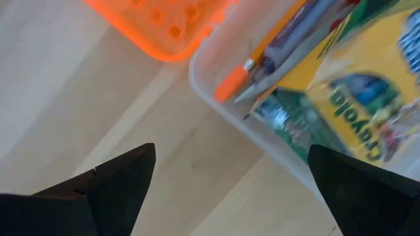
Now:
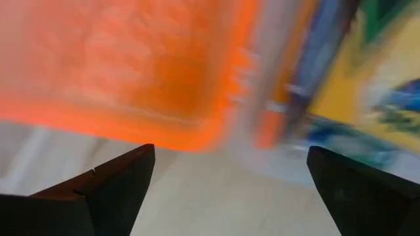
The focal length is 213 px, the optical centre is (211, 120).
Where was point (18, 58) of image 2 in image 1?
[58, 121]
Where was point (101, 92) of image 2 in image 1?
hidden
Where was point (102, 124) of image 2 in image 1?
hidden
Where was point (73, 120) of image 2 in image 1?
hidden
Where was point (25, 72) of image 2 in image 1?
[63, 135]
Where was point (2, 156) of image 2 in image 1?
hidden
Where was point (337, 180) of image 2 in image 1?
on the gripper
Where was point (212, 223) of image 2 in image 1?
out of view
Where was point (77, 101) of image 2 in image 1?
hidden
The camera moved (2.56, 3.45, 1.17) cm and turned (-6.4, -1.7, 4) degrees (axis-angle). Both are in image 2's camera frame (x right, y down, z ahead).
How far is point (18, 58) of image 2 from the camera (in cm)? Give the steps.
Same point in image 1: (58, 121)
Lens distortion: small
Without the rotation = (58, 121) rotated by (6.4, 1.7, -4) degrees = (67, 108)
Disparity in y = 108 - 58 = 50 px
Pixels from centre = 108 - 120 = -12 px
Depth = (focal length * move down - pixels from centre * move ahead) / disparity = (213 * 3.45 - (-12) * 1.17) / 50 = (734.85 - (-14.04)) / 50 = 748.89 / 50 = 15.0 cm
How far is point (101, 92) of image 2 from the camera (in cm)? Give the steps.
Same point in image 1: hidden, so can't triangulate
Depth by eye: about 14.6 cm
